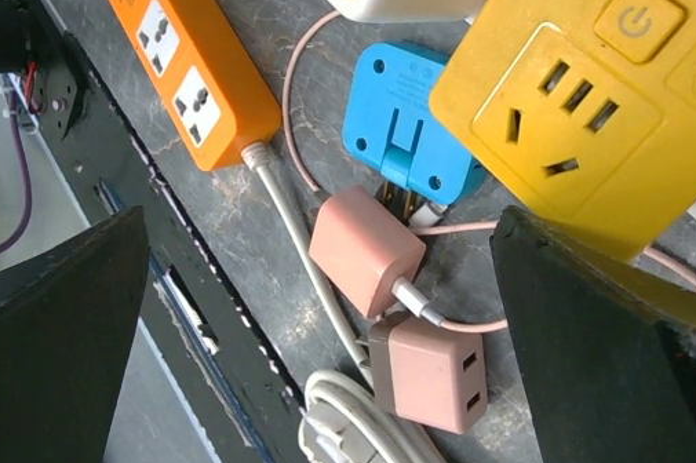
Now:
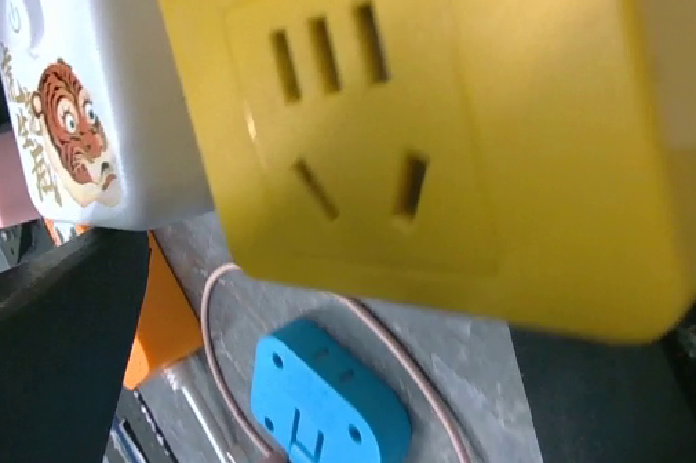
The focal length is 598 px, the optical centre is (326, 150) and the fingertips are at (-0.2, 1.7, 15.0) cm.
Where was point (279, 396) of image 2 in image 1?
[377, 103]
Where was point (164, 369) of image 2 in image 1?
[244, 150]
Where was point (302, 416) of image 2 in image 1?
[401, 114]
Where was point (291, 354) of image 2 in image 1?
[395, 51]
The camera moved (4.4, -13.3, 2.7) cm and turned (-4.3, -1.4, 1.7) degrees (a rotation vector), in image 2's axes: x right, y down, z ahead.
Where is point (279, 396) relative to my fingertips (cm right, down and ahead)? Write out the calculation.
Same point in image 1: (377, 103)
Lens distortion: small
Corrected for the turn = (377, 103) rotated by (4.3, 1.4, -1.7) degrees = (390, 56)
Shift in y = 56 - 396 = -340 px
Pixels from centre = 56 - 150 = -94 px
Depth = (focal length × move down - pixels from centre × move ahead) / shift = (598 × (-13.3) - (-94) × 2.7) / (-340) = (-7953.4 - (-253.8)) / (-340) = -7699.6 / (-340) = 22.6 cm
Right of the camera = (x - centre x) × depth / focal length = (279 - 326) × 22.6 / 598 = -1.8 cm
Down from the camera = (y - centre y) × depth / focal length = (396 - 150) × 22.6 / 598 = 9.3 cm
Offset = (right, down, depth) - fingertips = (-1.8, 9.3, 22.6) - (-0.2, 1.7, 15.0) = (-1.6, 7.6, 7.6) cm
Between the fingers? no
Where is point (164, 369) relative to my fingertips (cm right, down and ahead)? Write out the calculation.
Same point in image 1: (244, 150)
Lens distortion: small
Corrected for the turn = (244, 150) rotated by (4.3, 1.4, -1.7) degrees = (258, 107)
Shift in y = 107 - 369 = -262 px
Pixels from centre = 107 - 150 = -43 px
Depth = (focal length × move down - pixels from centre × move ahead) / shift = (598 × (-13.3) - (-43) × 2.7) / (-262) = (-7953.4 - (-116.1)) / (-262) = -7837.3 / (-262) = 29.9 cm
Right of the camera = (x - centre x) × depth / focal length = (164 - 326) × 29.9 / 598 = -8.1 cm
Down from the camera = (y - centre y) × depth / focal length = (369 - 150) × 29.9 / 598 = 10.9 cm
Offset = (right, down, depth) - fingertips = (-8.1, 10.9, 29.9) - (-0.2, 1.7, 15.0) = (-7.9, 9.2, 14.9) cm
Between the fingers? no
